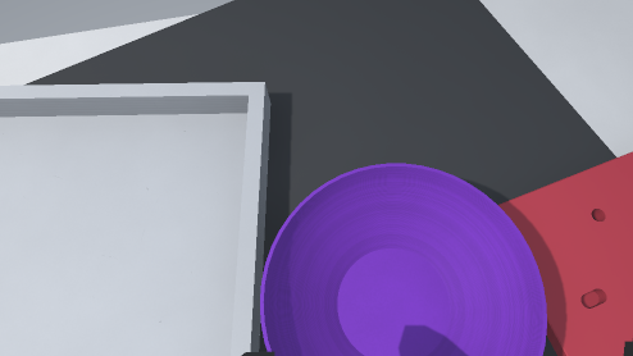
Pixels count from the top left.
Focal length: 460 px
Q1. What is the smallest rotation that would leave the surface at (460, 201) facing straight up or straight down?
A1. 58 deg.

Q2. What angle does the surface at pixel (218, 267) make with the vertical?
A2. 90 deg.

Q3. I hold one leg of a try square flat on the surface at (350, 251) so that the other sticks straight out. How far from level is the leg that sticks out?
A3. 49 deg.

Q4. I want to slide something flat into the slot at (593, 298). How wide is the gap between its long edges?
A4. 0.6 cm.

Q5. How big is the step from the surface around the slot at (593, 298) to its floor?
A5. 0.6 cm.

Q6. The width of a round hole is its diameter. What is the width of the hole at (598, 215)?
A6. 0.6 cm.

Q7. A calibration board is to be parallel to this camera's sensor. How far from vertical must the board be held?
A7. 68 deg.

